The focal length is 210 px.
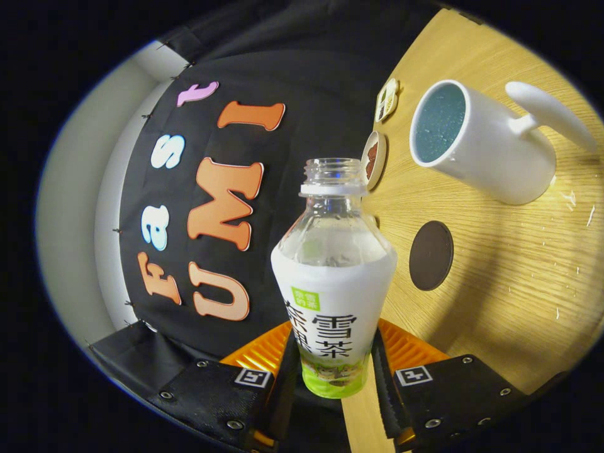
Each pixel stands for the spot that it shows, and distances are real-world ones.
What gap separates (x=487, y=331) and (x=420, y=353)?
11.2cm

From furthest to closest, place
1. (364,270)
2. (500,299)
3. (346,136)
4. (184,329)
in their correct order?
1. (184,329)
2. (346,136)
3. (500,299)
4. (364,270)

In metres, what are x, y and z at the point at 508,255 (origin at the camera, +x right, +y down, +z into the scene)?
(0.172, 0.026, 0.107)

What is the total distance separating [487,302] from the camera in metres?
0.116

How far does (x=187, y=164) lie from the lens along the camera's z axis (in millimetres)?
705

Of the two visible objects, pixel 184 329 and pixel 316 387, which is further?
pixel 184 329

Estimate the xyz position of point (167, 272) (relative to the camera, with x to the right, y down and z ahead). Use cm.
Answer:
(-62.1, 22.5, 76.7)

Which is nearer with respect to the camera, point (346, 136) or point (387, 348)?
point (387, 348)

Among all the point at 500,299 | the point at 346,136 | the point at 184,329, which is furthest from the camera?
the point at 184,329

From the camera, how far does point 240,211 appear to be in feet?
2.219

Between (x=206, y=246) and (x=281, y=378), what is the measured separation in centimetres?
73.9

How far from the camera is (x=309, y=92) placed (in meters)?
0.630

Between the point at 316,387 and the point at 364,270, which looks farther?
the point at 316,387

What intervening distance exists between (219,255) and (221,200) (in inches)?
8.85

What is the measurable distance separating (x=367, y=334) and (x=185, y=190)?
0.829 m

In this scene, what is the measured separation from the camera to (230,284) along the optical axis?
722 millimetres

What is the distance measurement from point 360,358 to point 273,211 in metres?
0.611

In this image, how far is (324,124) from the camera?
636mm

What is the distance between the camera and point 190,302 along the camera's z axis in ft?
2.511

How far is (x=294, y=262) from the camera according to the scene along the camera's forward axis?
8.0cm

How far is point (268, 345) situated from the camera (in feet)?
0.331

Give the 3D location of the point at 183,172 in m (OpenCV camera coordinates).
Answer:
(-0.490, -0.252, 0.710)

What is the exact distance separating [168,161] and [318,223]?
93.6 centimetres
